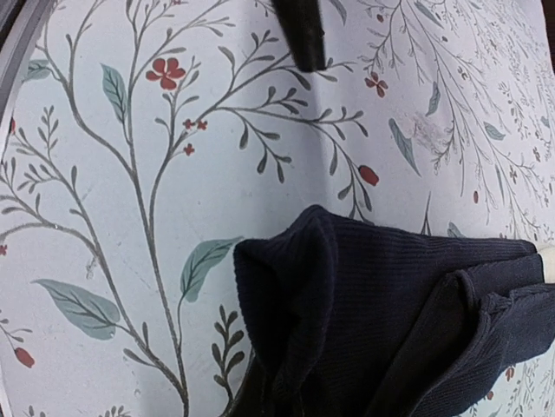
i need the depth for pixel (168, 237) 9.4 centimetres
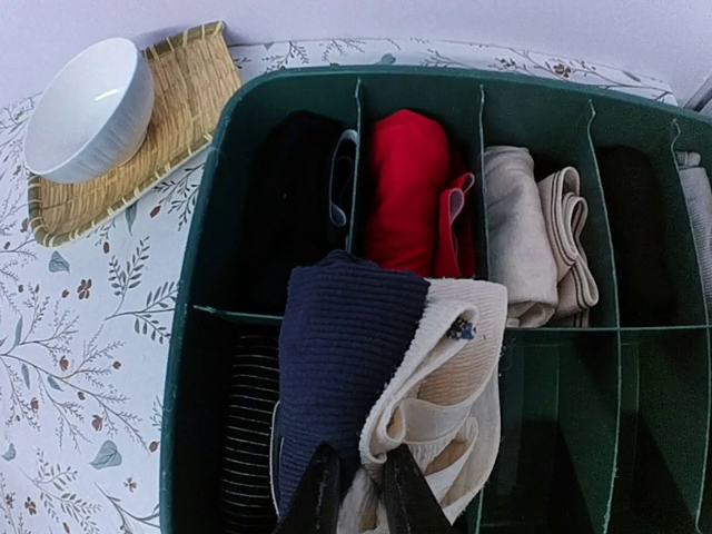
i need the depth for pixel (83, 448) 20.2 centimetres
